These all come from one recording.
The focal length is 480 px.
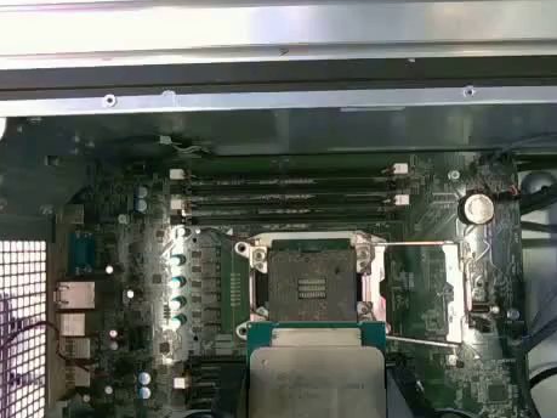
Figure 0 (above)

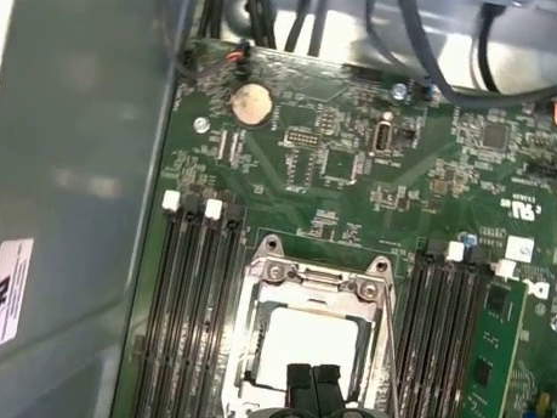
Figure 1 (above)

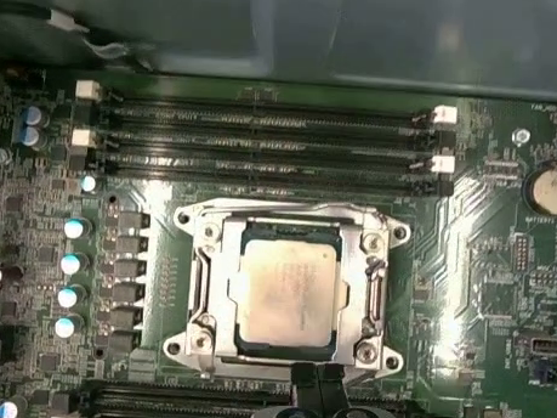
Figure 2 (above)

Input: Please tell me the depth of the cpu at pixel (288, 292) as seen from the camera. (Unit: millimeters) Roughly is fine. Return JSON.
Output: {"estimate_mm": 201}
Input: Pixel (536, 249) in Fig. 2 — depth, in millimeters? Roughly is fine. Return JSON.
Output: {"estimate_mm": 210}
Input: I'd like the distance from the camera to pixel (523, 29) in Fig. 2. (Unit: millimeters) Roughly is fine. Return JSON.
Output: {"estimate_mm": 148}
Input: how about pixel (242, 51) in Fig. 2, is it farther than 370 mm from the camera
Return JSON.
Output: {"estimate": false}
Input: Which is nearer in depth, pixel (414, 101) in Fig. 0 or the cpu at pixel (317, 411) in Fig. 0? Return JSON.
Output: {"estimate": "cpu at pixel (317, 411) in Fig. 0"}
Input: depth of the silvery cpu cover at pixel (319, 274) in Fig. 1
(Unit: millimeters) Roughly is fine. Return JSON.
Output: {"estimate_mm": 235}
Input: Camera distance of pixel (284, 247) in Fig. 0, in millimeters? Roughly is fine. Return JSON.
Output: {"estimate_mm": 327}
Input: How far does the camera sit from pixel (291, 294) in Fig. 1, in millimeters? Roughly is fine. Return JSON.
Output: {"estimate_mm": 234}
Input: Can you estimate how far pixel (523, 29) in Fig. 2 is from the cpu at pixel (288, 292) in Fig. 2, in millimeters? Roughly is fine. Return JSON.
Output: {"estimate_mm": 128}
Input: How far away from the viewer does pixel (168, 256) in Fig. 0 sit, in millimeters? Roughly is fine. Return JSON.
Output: {"estimate_mm": 331}
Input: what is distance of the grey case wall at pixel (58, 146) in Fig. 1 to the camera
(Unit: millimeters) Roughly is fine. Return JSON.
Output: {"estimate_mm": 146}
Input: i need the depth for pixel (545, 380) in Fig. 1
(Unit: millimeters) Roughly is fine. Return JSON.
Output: {"estimate_mm": 237}
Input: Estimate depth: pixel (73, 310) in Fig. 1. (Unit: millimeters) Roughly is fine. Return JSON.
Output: {"estimate_mm": 181}
